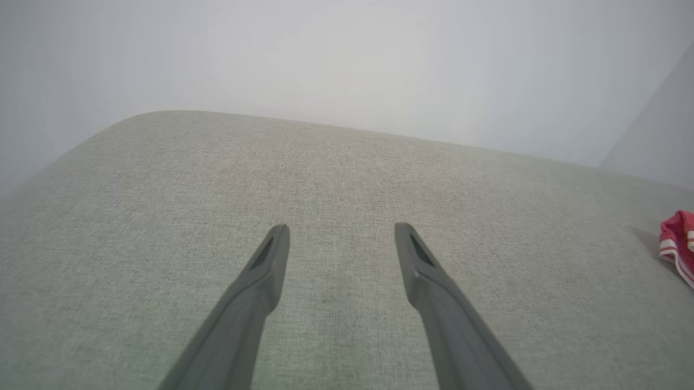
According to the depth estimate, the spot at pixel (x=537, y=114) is 57.5 cm from the camera.
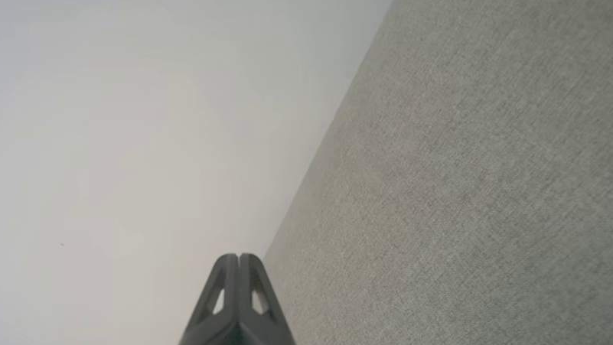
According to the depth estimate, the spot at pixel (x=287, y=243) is 42.0 cm from the camera.
